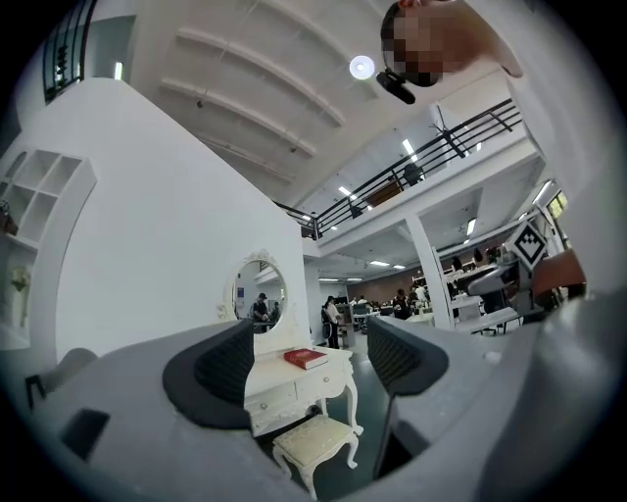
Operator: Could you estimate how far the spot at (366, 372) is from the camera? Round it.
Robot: 6 feet
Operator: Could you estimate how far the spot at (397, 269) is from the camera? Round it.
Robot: 22 feet
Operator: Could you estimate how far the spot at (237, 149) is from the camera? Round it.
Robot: 14 feet
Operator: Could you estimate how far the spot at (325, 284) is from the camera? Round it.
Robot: 21 feet
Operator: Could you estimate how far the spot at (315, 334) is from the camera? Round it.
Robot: 15 feet
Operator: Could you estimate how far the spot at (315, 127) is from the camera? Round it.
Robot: 14 feet
